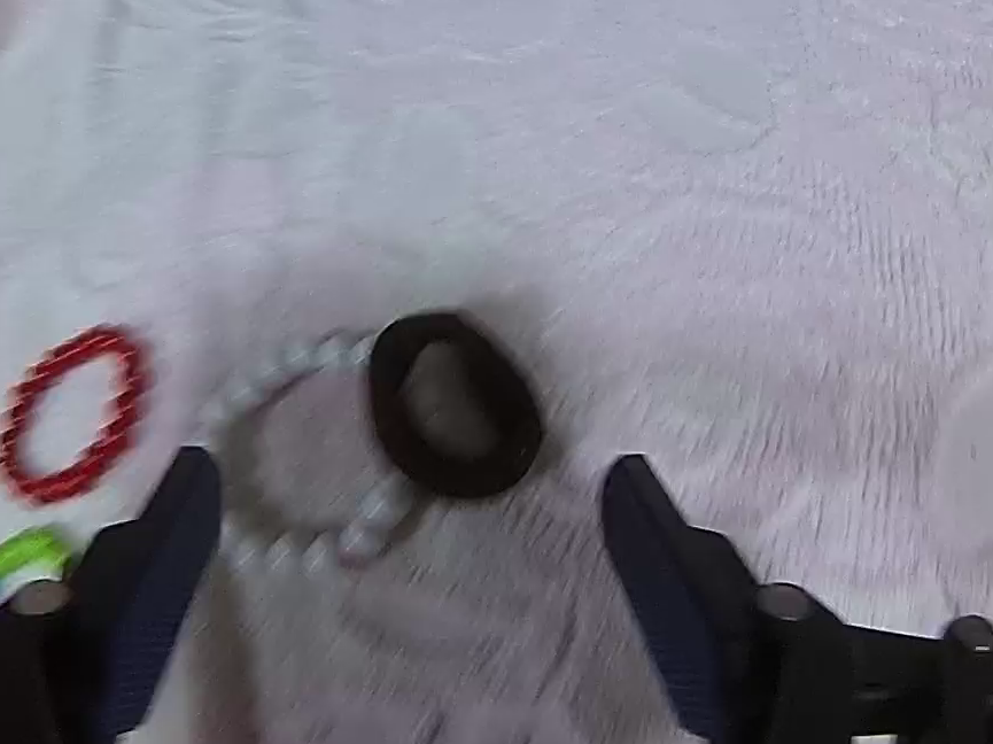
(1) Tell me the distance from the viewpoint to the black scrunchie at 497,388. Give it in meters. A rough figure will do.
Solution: 0.16 m.
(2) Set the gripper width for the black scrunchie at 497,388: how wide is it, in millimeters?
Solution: 37 mm.
